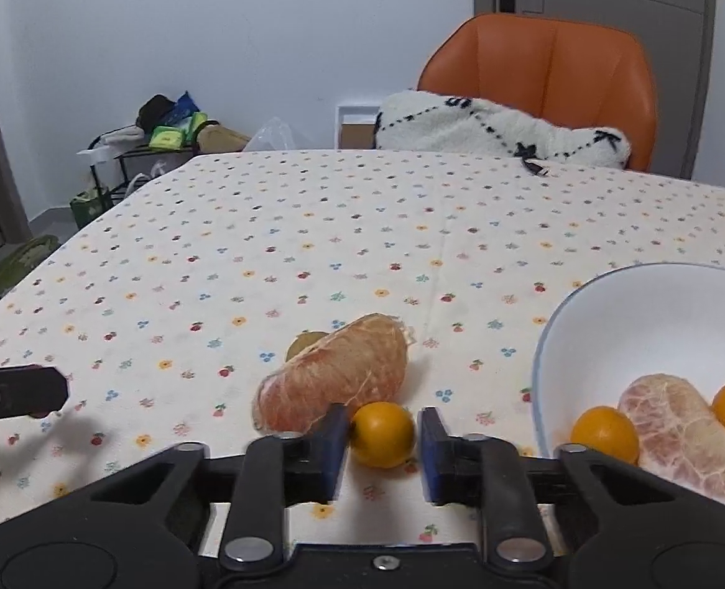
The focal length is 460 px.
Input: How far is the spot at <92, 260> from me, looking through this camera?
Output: 32.2 centimeters
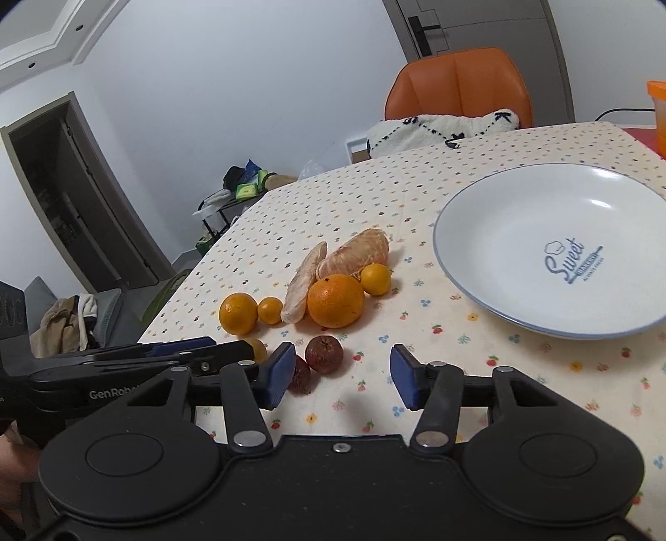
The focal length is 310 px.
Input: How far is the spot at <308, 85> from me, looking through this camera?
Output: 151.6 centimeters
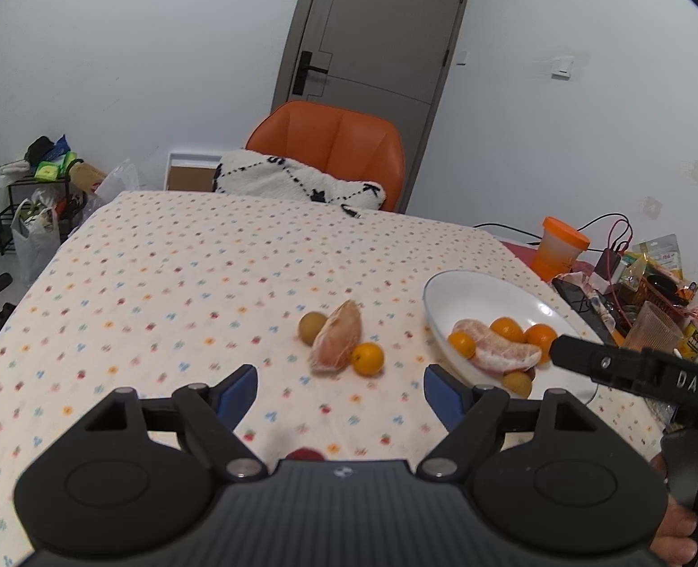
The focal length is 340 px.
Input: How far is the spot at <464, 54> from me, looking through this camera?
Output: 137.0 centimeters
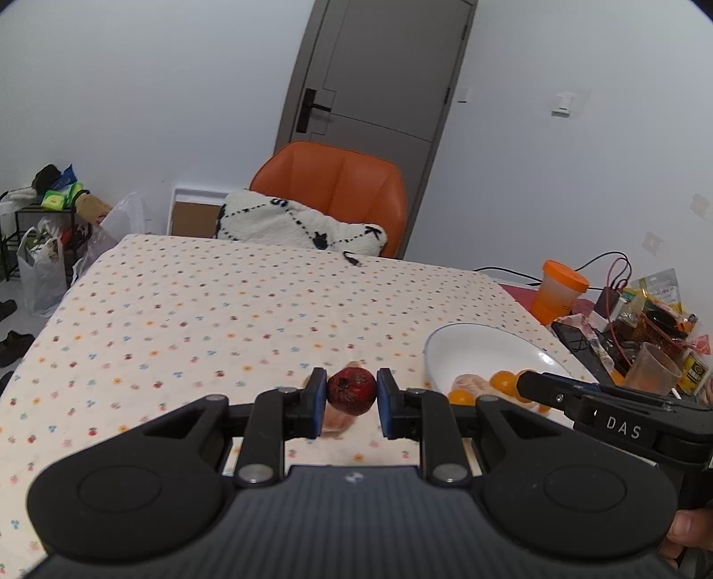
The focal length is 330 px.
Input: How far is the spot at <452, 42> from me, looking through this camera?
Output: 138.7 centimeters
